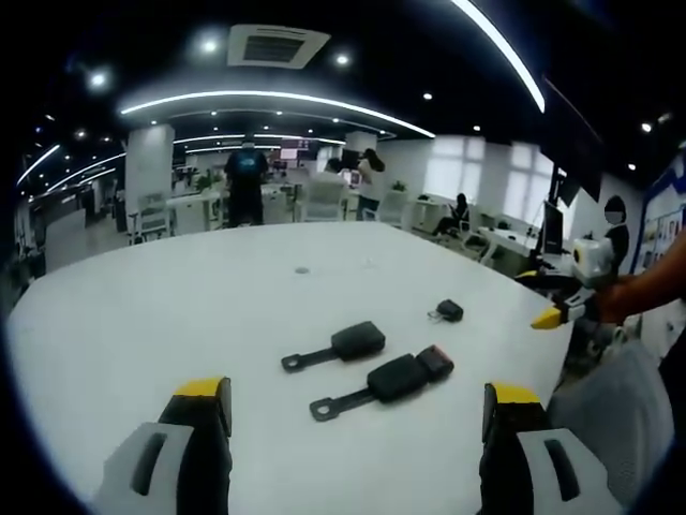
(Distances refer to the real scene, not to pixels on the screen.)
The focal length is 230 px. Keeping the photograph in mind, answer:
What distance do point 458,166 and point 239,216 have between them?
4.468 meters

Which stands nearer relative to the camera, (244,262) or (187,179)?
(244,262)

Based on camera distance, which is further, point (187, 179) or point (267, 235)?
point (187, 179)

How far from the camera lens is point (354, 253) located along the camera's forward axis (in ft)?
2.627

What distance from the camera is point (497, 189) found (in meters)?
3.559

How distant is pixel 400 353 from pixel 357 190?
162.54 inches

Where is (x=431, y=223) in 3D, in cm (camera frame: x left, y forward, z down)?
(-175.6, 482.2, -122.8)

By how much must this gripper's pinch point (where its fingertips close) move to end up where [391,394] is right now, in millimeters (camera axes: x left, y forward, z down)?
(-44, 137, 84)

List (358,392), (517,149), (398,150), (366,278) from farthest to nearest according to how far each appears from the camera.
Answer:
(398,150), (517,149), (366,278), (358,392)

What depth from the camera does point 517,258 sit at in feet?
7.512

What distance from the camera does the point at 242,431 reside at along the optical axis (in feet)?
0.622

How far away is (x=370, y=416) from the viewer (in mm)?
237

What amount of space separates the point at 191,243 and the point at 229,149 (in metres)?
5.051

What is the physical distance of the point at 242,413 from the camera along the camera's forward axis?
212mm

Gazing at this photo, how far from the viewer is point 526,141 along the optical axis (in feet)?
9.060

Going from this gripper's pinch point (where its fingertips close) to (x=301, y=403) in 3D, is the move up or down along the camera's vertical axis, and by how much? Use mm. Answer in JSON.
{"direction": "down", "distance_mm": 95}

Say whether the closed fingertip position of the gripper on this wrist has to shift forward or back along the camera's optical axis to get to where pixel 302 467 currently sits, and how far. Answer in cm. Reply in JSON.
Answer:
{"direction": "forward", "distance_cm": 5.1}

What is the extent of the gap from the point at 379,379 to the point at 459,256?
818 mm

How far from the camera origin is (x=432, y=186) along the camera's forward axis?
490.2cm

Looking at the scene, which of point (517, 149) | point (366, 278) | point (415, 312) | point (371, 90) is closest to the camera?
point (415, 312)

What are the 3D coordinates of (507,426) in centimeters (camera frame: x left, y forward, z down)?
(-5.8, 5.7, 5.5)

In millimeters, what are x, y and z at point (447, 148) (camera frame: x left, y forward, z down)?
(-2199, 4381, -3032)

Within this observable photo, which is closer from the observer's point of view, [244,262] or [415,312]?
[415,312]

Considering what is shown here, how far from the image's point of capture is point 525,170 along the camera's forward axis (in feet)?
9.744

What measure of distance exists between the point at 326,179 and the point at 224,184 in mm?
1346

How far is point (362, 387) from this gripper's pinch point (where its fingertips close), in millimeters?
187

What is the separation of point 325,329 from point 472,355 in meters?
0.266
